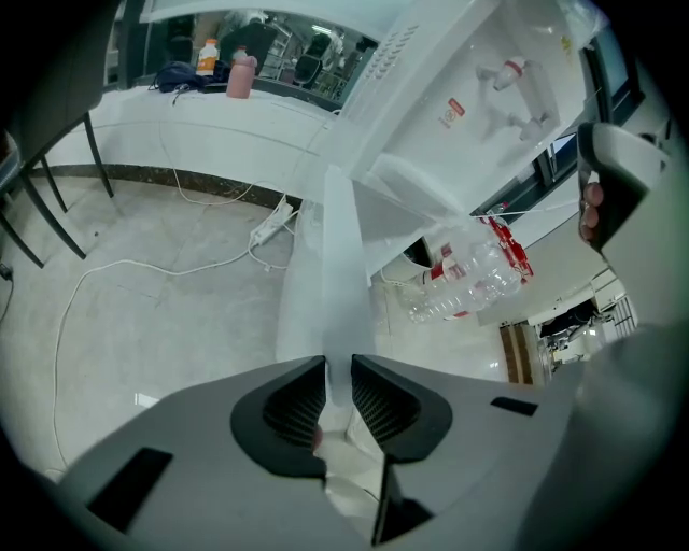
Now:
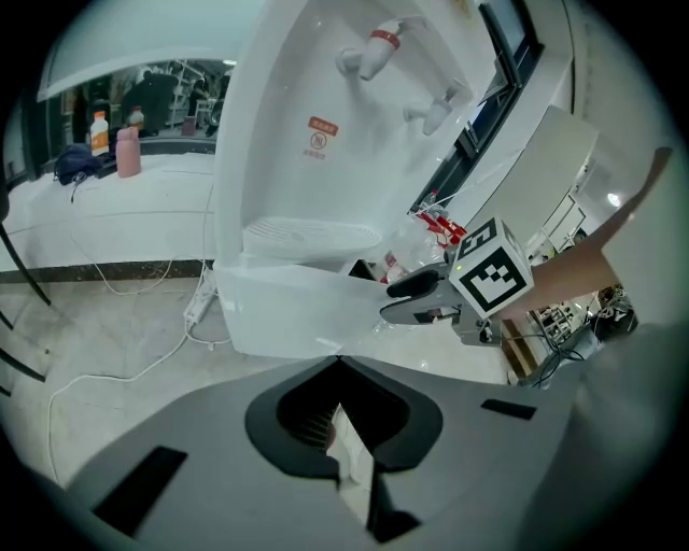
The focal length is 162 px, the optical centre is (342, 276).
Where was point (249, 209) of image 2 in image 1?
[391, 141]
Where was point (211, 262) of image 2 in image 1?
[290, 197]
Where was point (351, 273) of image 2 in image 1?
[408, 250]
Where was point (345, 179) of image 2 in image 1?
[456, 150]
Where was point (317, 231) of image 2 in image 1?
[425, 181]
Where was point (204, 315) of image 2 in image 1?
[268, 240]
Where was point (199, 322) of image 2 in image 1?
[262, 244]
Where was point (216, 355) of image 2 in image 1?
[269, 277]
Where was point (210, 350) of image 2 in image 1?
[265, 270]
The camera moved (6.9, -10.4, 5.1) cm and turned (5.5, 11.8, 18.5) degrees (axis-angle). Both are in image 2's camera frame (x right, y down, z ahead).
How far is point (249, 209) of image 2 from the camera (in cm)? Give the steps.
In image 1: (391, 141)
Lens distortion: too large to triangulate
Depth ≈ 15.7 cm
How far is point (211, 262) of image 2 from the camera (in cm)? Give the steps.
In image 1: (290, 197)
Lens distortion: too large to triangulate
Depth ≈ 49.5 cm
